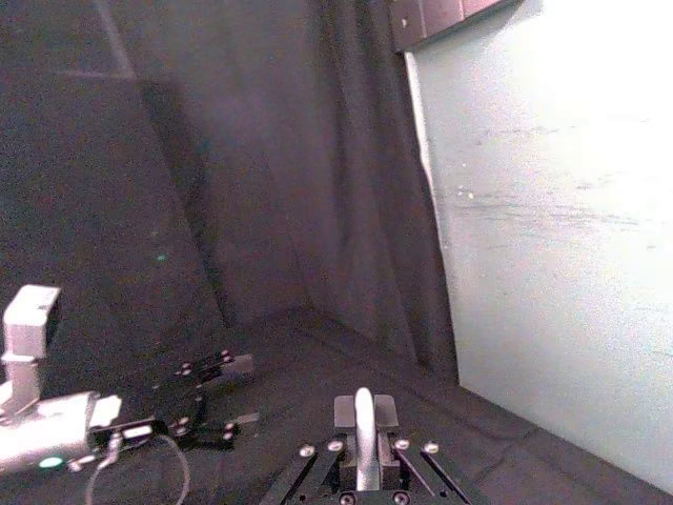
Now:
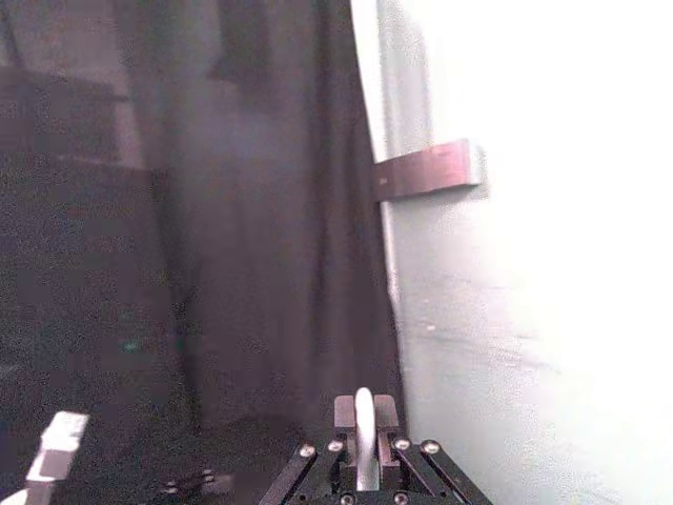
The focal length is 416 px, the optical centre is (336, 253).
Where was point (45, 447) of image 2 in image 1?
[10, 322]
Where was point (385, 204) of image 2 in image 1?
[408, 55]
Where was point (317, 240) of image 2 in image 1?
[332, 109]
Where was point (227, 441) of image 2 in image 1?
[260, 332]
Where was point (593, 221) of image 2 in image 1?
out of view
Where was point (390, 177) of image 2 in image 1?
[414, 14]
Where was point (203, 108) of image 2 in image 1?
out of view
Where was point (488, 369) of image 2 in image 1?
[541, 232]
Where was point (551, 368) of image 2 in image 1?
[621, 219]
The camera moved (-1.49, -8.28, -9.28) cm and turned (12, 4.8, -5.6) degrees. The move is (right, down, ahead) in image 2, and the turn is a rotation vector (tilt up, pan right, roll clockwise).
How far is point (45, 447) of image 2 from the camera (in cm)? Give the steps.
In image 1: (10, 322)
Lens distortion: small
Corrected for the turn = (10, 322) rotated by (-12, -4.8, 5.6) degrees = (-81, 386)
Shift in x = -81 - 45 = -126 px
Pixels from centre = -81 - 336 = -417 px
Depth = (focal length × move right - pixels from centre × move ahead) / shift = (416 × (-1.49) - (-417) × (-9.28)) / (-126) = (-619.84 - 3869.76) / (-126) = -4489.6 / (-126) = 35.6 cm
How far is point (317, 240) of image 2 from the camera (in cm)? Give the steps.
In image 1: (332, 109)
Lens distortion: small
Corrected for the turn = (332, 109) rotated by (-12, -4.8, 5.6) degrees = (307, 199)
Shift in y = 199 - 240 = -41 px
Pixels from centre = 199 - 253 = -54 px
Depth = (focal length × move down - pixels from centre × move ahead) / shift = (416 × (-8.28) - (-54) × (-9.28)) / (-41) = (-3444.48 - 501.12) / (-41) = -3945.6 / (-41) = 96.2 cm
